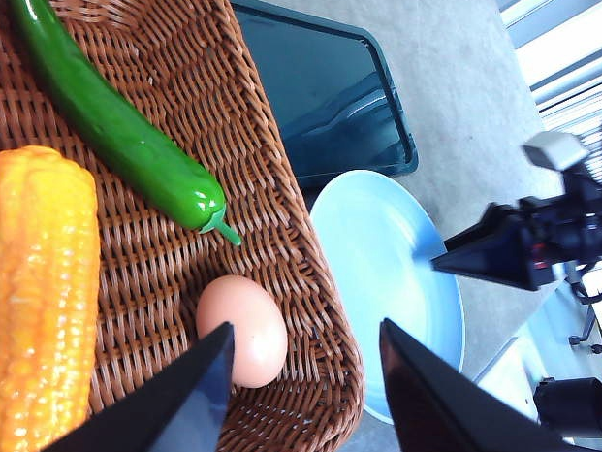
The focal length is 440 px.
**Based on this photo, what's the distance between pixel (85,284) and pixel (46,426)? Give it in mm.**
50

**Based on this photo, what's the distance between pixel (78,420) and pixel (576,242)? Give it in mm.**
352

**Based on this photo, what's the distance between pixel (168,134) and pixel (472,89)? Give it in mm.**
564

